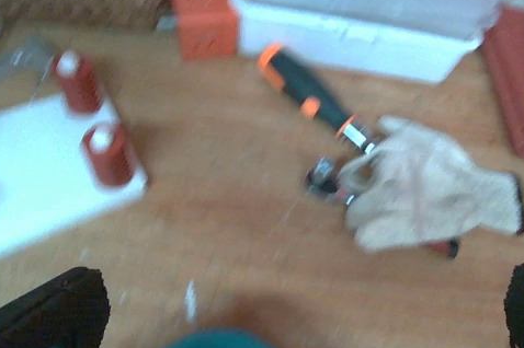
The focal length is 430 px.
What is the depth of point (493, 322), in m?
0.36
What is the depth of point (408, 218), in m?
0.35
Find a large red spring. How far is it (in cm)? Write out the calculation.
Position in the image: (76, 76)
Edges: (61, 86), (95, 78)
Size in the image = √((95 − 61)² + (86 − 78)²) = 35 px
Real size ≈ 2.8 cm
Depth = focal length × real size ÷ size in the image = 430 × 2.8 ÷ 35 = 34.4 cm
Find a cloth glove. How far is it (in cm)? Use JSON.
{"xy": [421, 190], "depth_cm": 39.2}
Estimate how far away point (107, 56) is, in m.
0.44
